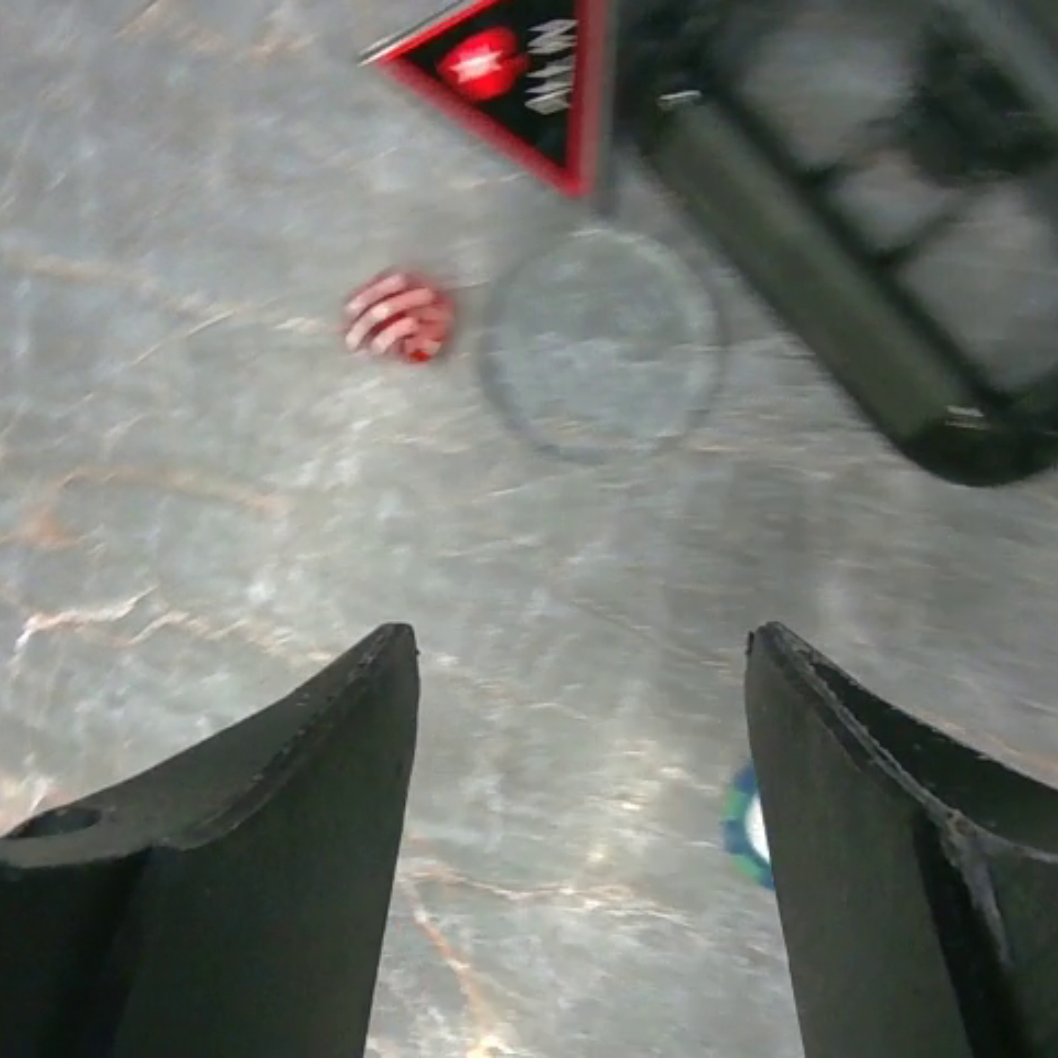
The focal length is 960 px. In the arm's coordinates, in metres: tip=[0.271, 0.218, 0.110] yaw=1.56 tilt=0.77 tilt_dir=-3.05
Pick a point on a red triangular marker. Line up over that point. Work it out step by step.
Red triangular marker: pixel (501, 60)
Spot straight below the gripper: (622, 548)
Offset right in the image ≈ -0.028 m
Offset up in the image ≈ 0.118 m
Image right, in the arm's axes = (cos(yaw), sin(yaw)) = (cos(1.56), sin(1.56)) = (0.011, 1.000)
Image up, in the arm's axes = (-sin(yaw), cos(yaw)) = (-1.000, 0.011)
Move = offset right × image right + offset up × image up = -0.028 × (0.011, 1.000) + 0.118 × (-1.000, 0.011) = (-0.118, -0.027) m
Goal = tip + move = (0.271, 0.218) + (-0.118, -0.027) = (0.153, 0.191) m
Length of the move = √((-0.118)² + (-0.027)²) = 0.121 m
Already lined up (within 0.02 m)? 0.121 ≥ 0.02, so no
